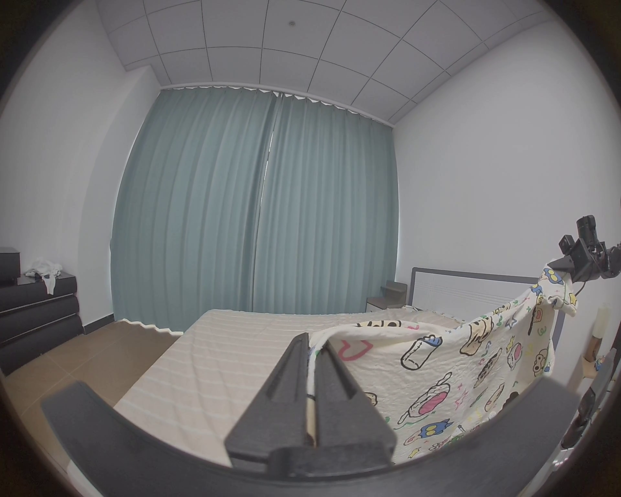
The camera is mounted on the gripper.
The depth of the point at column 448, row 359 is 0.09 m.
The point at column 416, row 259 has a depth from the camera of 1.66 m.
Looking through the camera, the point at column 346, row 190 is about 1.79 m away.
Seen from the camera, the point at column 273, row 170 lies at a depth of 1.58 m.
